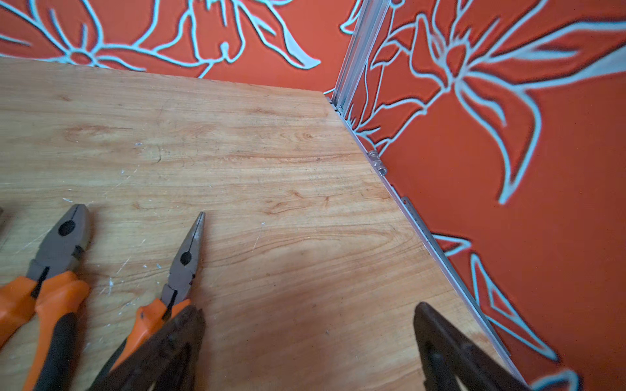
(1) Depth of point (90, 149) from the viewer (mm)? Roughly is fine.
Solution: 236
(2) Depth of point (496, 72) from the viewer (mm)? Roughly is fine.
Solution: 251
(3) Depth of point (371, 73) from the viewer (mm)? Roughly is fine.
Solution: 443
(4) Depth of point (537, 373) from the viewer (mm)? Roughly is fine.
Solution: 228
(5) Depth of point (177, 286) from the viewer (mm)? Roughly is fine.
Solution: 161
(6) Depth of point (55, 275) from the viewer (mm)? Roughly is fine.
Solution: 145
(7) Tell me the distance from the camera to point (471, 360). (Unit: mm) Roughly is fine.
Solution: 64
(8) Give an estimate of the distance between point (177, 286) and point (371, 73). (Unit: mm) Roughly is fine.
Solution: 462
